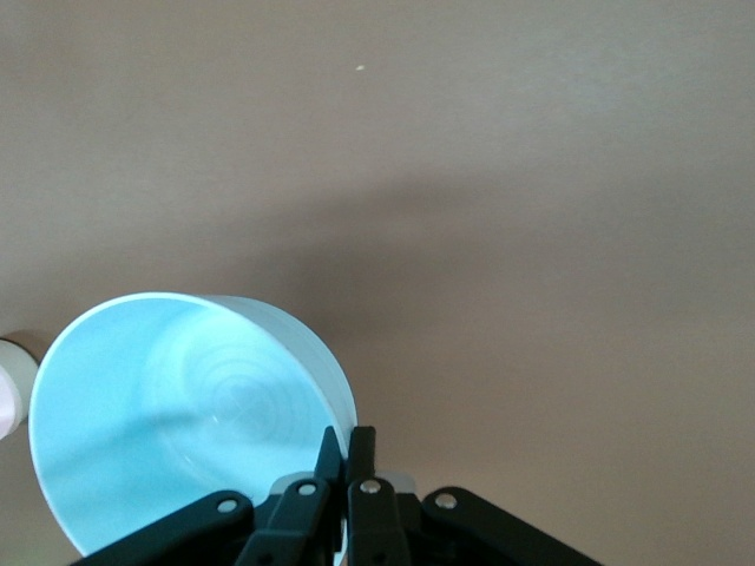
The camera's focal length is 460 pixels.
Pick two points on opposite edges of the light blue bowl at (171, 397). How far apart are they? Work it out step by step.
Actual size ≈ 10.1 cm
Edges: (31, 447), (333, 358)
Size in the image = √((333 − 31)² + (447 − 358)²) = 315 px
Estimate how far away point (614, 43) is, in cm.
34.2
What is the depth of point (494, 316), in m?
0.423
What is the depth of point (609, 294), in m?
0.397
